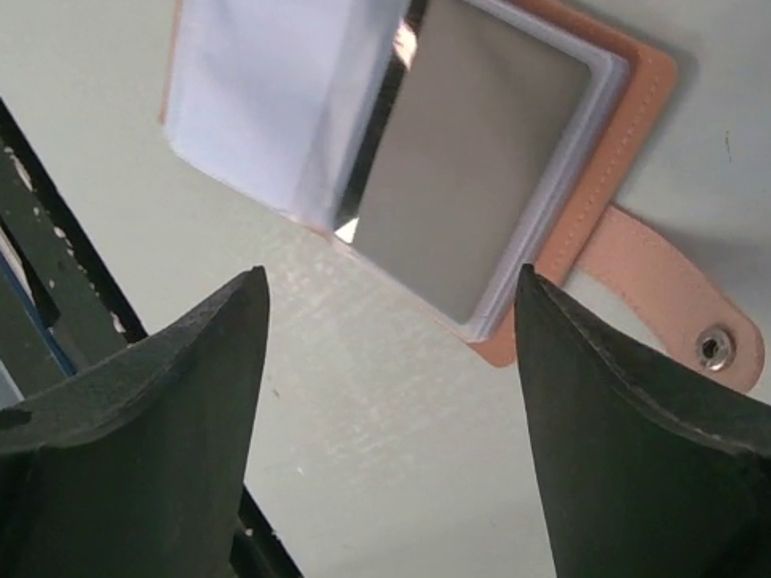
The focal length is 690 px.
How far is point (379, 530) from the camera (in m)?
0.27
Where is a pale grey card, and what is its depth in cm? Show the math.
Location: (492, 88)
Edges: (388, 124), (531, 197)
Span in pixels = √((531 − 388)² + (197 − 124)²) = 161 px
Physical span ≈ 4.6 cm
Distance = focal length × physical span / span in pixels = 690 × 4.6 / 161 = 19.7 cm
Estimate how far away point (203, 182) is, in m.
0.27
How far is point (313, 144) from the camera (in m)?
0.22
